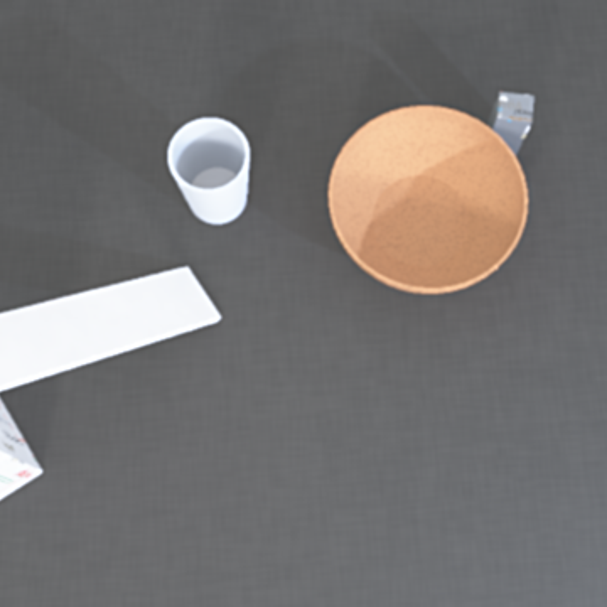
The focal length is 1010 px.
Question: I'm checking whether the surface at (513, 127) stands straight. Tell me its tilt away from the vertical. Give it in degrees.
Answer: 1

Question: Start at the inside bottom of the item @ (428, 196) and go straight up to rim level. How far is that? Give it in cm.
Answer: 4

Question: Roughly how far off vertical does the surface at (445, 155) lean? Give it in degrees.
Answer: 45

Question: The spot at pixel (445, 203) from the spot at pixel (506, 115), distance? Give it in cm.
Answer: 7

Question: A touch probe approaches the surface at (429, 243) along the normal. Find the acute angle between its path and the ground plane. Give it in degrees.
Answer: 90

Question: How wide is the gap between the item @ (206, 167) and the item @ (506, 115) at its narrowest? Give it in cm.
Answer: 16

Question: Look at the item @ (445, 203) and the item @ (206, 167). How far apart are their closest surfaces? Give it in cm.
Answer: 5

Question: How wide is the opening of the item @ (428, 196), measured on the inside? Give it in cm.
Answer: 12

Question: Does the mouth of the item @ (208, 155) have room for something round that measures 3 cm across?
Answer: Yes

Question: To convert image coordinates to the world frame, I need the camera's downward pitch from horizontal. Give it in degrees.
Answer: 74

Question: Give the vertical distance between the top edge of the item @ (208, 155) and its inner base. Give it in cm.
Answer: 6

